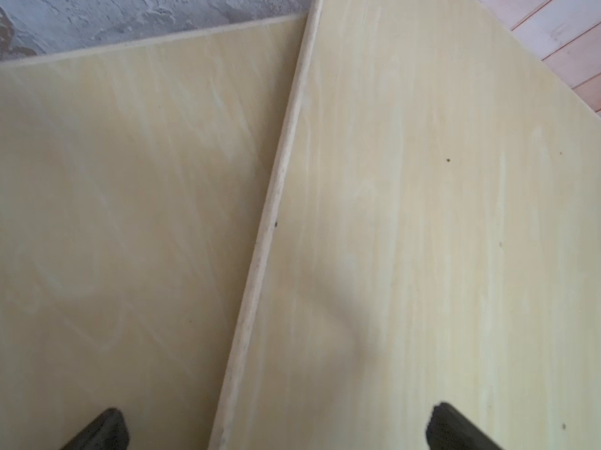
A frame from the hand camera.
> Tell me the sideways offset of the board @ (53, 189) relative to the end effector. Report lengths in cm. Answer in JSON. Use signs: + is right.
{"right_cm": -7.3}
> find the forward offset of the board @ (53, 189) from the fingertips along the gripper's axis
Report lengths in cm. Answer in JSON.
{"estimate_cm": 3.4}
